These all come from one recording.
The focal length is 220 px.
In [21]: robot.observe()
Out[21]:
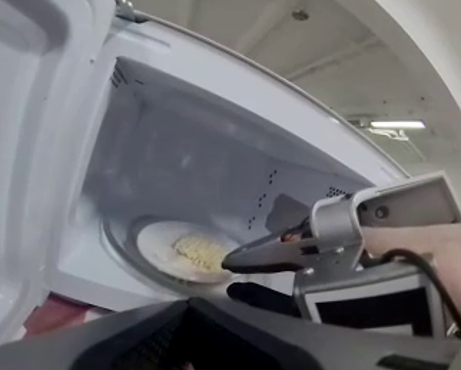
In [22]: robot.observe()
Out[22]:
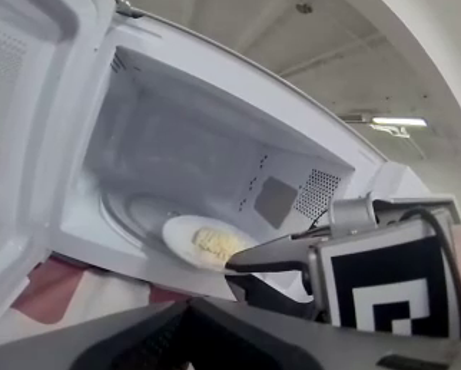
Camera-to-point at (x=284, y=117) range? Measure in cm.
~19.9 cm
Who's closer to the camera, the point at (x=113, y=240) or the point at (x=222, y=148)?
The point at (x=113, y=240)
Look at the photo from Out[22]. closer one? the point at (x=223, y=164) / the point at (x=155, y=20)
The point at (x=155, y=20)
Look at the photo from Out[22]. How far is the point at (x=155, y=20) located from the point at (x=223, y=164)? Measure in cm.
~33.4 cm
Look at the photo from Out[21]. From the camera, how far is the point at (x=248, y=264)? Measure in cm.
~17.9 cm
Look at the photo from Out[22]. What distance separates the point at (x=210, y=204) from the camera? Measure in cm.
~47.4 cm
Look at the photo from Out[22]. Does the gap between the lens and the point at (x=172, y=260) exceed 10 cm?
Yes
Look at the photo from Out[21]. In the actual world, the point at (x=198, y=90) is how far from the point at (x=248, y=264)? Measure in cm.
~14.3 cm
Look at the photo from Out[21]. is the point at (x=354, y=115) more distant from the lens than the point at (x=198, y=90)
Yes
